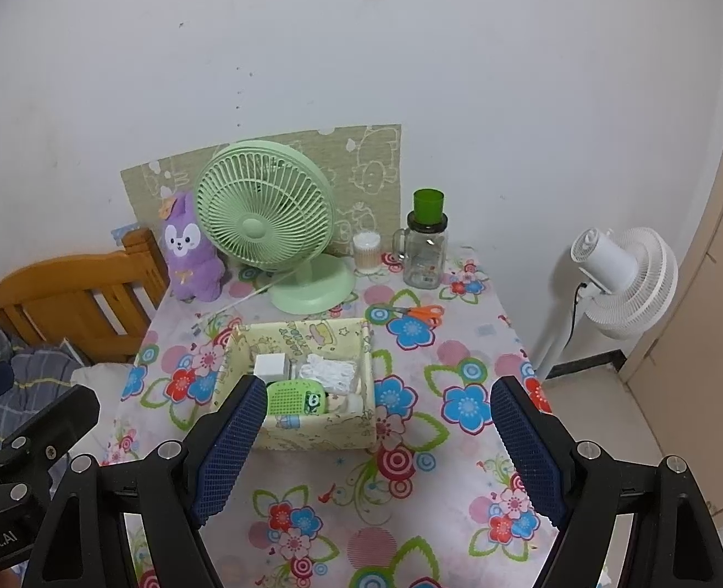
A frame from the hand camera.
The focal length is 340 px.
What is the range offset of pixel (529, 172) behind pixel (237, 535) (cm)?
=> 32.4 cm
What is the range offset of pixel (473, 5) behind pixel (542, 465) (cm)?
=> 34.1 cm
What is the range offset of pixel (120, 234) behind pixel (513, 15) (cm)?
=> 23.7 cm
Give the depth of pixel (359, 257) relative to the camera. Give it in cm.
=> 67.2 cm
